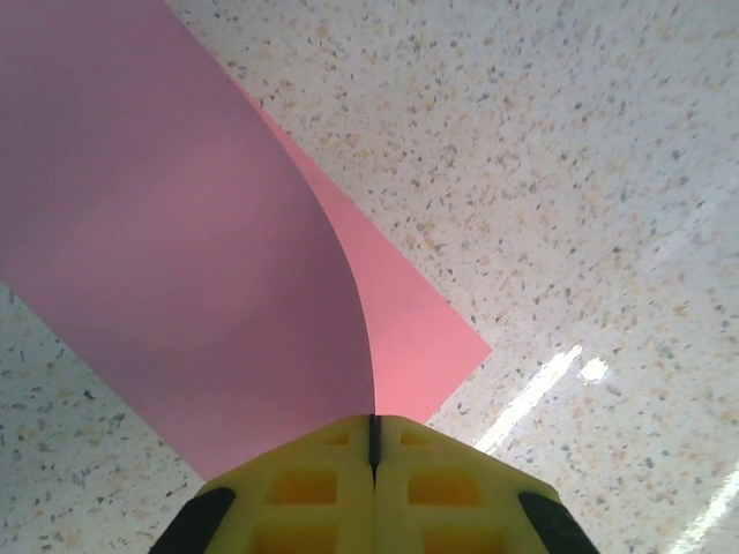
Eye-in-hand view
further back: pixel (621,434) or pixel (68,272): pixel (621,434)
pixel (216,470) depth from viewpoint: 14.5 cm
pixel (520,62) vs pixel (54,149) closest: pixel (54,149)
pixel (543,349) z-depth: 16.3 cm
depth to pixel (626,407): 16.6 cm
